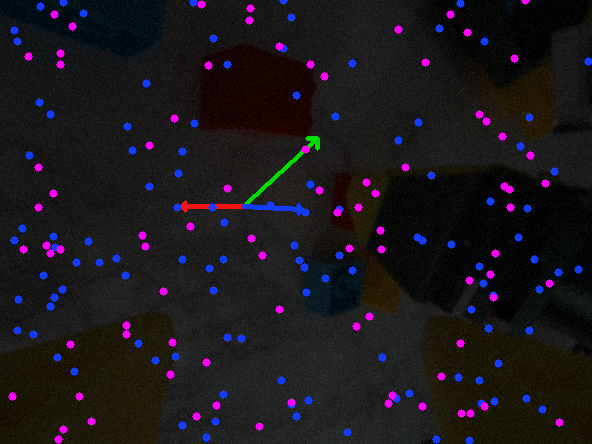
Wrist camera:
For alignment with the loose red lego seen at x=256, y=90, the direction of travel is left.
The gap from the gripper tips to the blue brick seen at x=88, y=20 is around 0.11m.
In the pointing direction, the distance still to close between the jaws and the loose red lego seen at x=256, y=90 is 0.08m.
